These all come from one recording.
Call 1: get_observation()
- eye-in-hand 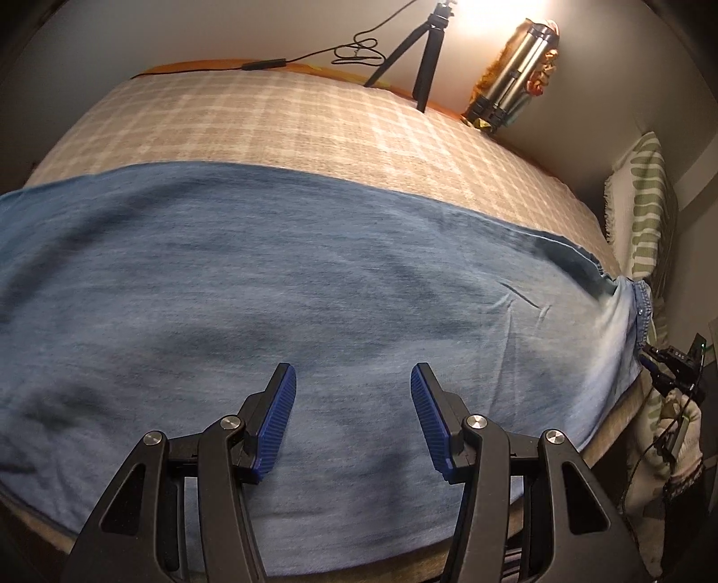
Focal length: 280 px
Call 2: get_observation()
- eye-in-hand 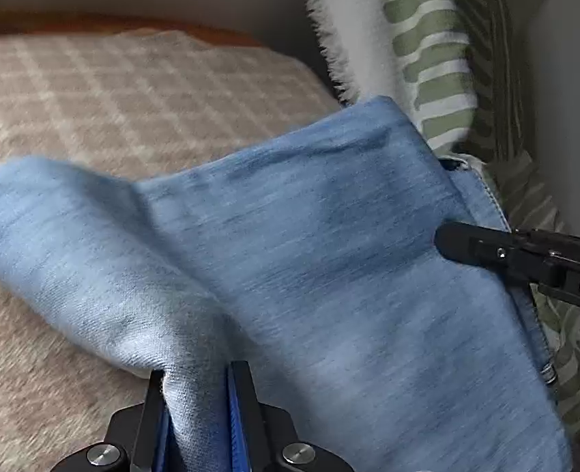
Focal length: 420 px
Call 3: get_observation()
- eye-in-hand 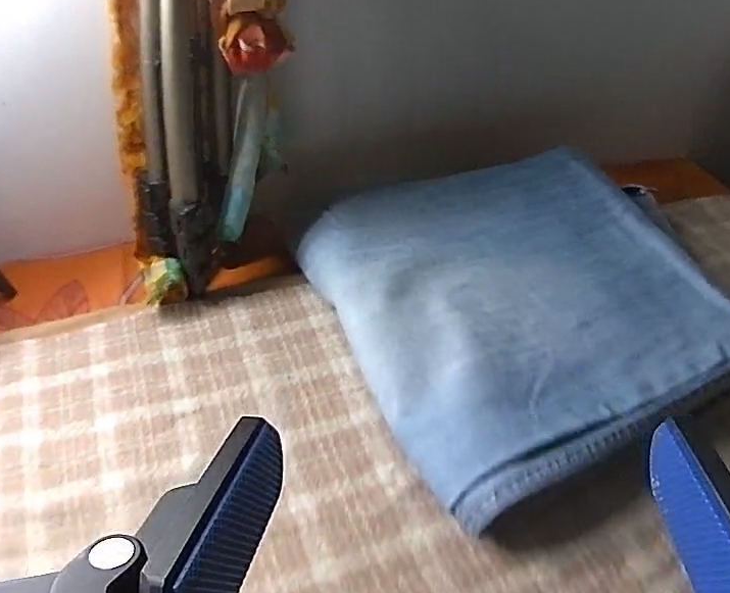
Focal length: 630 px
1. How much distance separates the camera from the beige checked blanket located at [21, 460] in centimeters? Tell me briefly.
The beige checked blanket located at [21, 460] sits about 30.6 cm away.
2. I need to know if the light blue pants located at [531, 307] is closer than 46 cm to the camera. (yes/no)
Yes
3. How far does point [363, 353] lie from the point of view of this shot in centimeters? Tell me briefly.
I'd estimate 35.0 cm.
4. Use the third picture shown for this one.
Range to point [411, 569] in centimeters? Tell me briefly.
Its depth is about 27.7 cm.
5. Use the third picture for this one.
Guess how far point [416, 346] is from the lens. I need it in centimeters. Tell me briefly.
It's roughly 34.0 cm from the lens.
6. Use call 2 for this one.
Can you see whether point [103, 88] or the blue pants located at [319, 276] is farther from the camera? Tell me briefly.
Point [103, 88], it's more distant.
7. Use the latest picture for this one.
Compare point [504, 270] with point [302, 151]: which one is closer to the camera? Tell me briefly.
The nearer one is point [504, 270].
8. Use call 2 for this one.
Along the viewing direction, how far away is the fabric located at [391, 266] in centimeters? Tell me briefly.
The camera is 21.1 cm from the fabric located at [391, 266].
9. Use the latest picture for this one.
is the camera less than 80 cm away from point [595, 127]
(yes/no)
Yes
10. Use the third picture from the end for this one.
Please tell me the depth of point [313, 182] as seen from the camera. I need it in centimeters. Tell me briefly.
About 18.2 cm.
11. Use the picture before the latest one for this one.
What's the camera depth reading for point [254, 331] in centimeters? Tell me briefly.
The depth is 17.9 cm.
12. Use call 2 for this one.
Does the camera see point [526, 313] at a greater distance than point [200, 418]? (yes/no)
Yes
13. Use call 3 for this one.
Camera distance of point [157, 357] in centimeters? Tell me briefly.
It's roughly 37.1 cm from the lens.
